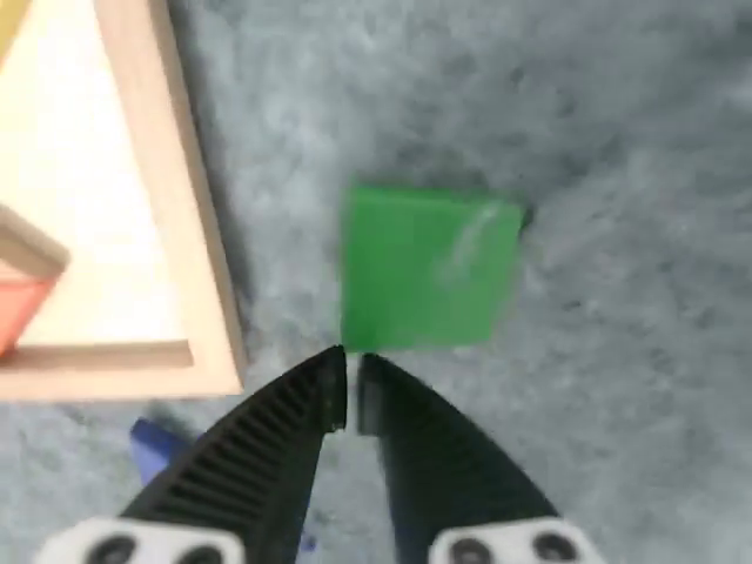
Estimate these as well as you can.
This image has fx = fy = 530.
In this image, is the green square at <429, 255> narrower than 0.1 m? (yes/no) yes
